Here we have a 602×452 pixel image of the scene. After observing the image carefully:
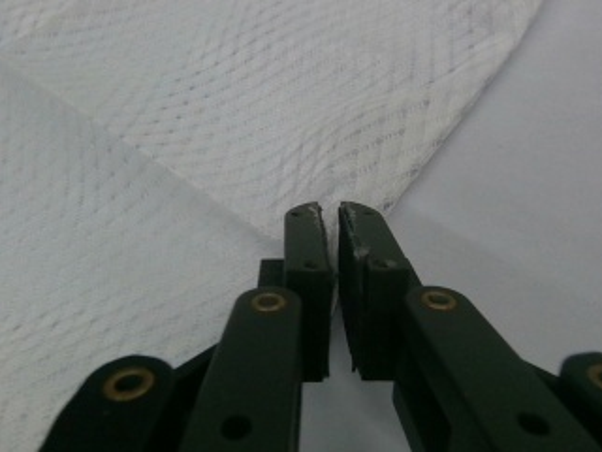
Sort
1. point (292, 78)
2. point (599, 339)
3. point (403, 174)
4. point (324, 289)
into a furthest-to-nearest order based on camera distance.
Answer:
point (292, 78), point (403, 174), point (599, 339), point (324, 289)

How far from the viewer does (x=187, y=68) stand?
0.510 ft

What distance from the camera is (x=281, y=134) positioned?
136 millimetres

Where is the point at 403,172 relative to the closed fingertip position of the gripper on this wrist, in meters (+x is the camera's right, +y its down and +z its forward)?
(0.021, -0.023, 0.012)

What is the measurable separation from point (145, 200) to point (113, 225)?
13mm

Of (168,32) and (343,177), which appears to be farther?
(168,32)

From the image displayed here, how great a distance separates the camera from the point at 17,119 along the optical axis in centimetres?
15.9

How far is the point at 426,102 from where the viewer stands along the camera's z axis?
0.433ft

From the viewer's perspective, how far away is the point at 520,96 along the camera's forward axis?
128 mm

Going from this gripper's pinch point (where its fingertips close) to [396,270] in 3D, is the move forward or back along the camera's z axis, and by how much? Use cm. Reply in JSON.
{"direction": "back", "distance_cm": 3.9}

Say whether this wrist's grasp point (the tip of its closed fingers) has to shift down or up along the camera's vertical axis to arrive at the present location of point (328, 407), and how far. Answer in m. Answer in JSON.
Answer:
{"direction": "down", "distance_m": 0.039}

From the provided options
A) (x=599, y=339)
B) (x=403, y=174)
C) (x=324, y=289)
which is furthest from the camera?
(x=403, y=174)

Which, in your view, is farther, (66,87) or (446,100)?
(66,87)

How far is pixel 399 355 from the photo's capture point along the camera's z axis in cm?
7.4

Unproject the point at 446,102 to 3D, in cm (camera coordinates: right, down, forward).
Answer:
(4.7, -4.0, 13.1)

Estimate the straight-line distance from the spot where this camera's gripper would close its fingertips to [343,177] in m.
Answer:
0.025

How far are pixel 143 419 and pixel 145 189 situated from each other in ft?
0.325

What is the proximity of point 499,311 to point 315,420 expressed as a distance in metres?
0.055

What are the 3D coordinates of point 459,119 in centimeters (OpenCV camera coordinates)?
(5.0, -3.4, 12.8)

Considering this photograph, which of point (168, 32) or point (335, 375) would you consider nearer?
point (335, 375)

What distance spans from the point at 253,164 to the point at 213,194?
16mm

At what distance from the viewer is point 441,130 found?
0.128 metres

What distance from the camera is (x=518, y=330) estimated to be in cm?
10.2

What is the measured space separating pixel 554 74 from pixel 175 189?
0.128 metres

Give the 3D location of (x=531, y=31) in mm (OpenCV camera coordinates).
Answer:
(79, -66, 137)

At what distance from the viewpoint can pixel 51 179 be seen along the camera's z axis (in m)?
0.145

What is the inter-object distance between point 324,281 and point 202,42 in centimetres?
12.6
